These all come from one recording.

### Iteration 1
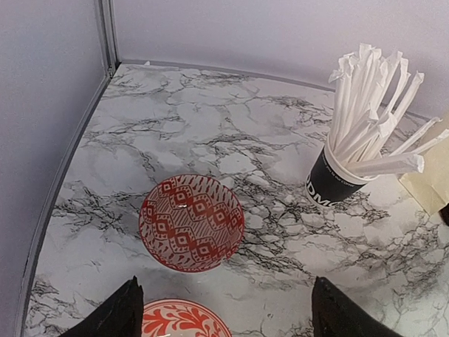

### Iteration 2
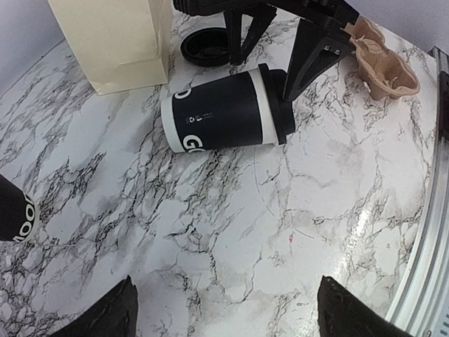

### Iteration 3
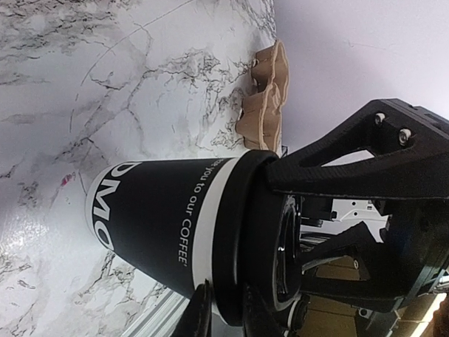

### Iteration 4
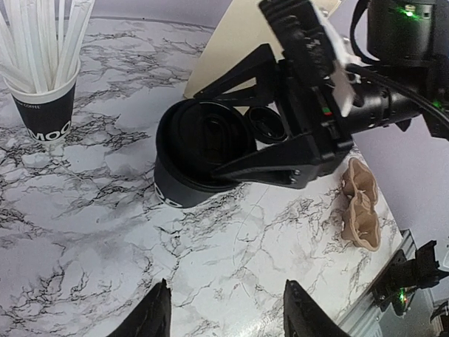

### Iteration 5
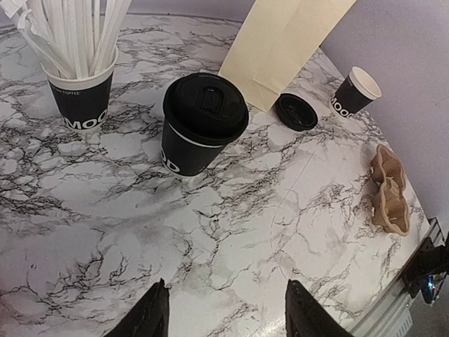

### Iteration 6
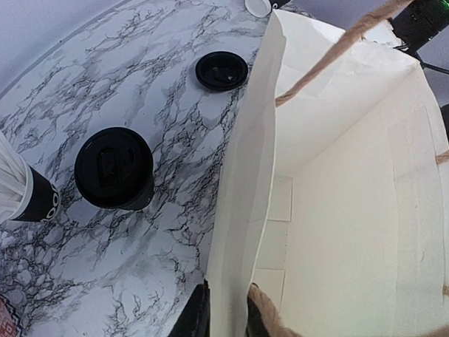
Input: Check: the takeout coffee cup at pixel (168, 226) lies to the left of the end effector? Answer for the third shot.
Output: yes
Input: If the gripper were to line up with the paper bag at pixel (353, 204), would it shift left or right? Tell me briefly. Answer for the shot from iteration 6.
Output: Right, that's it.
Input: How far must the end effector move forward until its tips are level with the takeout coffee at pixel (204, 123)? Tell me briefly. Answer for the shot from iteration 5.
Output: 6.1 inches from the fingertips.
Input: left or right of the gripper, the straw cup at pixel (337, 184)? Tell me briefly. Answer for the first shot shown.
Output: Pretty sure it's right.
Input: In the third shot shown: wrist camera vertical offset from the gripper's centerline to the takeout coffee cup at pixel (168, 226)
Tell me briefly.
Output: The takeout coffee cup at pixel (168, 226) is 0.9 inches up.
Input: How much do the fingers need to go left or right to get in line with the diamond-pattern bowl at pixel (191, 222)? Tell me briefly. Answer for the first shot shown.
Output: My estimate is 1.7 inches left.
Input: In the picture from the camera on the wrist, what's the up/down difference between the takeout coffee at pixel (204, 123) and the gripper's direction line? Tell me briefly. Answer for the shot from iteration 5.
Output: Move 1.1 inches up.
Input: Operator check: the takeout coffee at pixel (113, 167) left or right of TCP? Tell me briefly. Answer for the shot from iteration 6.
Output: Left, as far as I can tell.
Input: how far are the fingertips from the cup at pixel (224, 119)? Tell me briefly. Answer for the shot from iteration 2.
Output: Distance is 6.6 inches.
